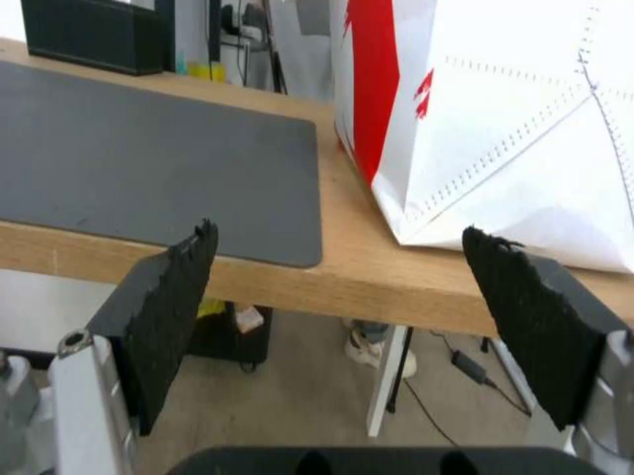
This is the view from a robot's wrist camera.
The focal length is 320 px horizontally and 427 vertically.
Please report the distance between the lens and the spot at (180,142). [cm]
About 33.3 centimetres
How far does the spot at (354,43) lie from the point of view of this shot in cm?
About 25.9 centimetres
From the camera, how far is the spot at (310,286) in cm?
About 18.7 centimetres
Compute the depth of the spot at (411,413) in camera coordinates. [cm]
About 112.7 centimetres
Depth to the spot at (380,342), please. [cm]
About 130.2 centimetres
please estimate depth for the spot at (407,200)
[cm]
About 21.8 centimetres
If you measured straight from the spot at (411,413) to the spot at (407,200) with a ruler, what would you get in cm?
About 106.6 centimetres
